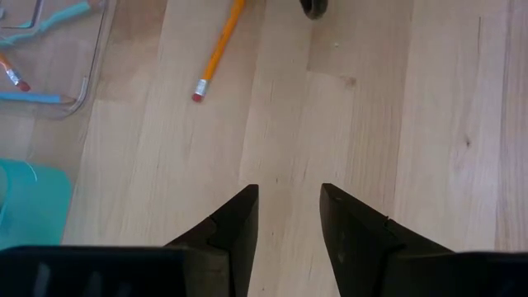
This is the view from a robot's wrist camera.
[request] Which edge of the image, right or left, is the gripper closer to than the orange pencil at pixel (200, 90) is?
[reply] Right
[request] Is a right pan the correct fix for the teal bin at pixel (35, 186) being off-centre?
[reply] No
